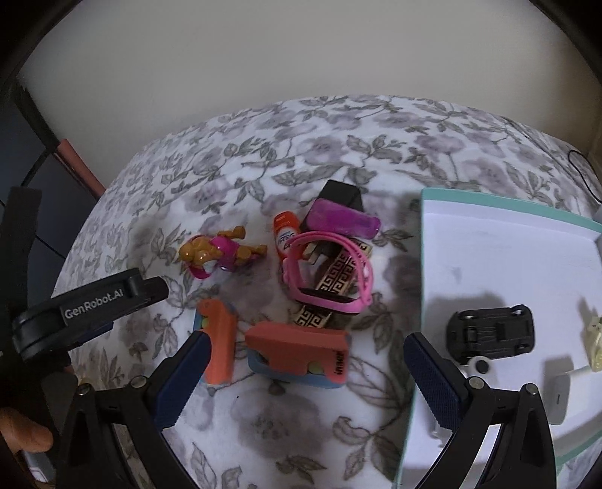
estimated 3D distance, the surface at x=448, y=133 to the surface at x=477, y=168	78 mm
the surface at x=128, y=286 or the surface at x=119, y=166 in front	the surface at x=128, y=286
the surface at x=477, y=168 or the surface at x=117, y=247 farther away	the surface at x=117, y=247
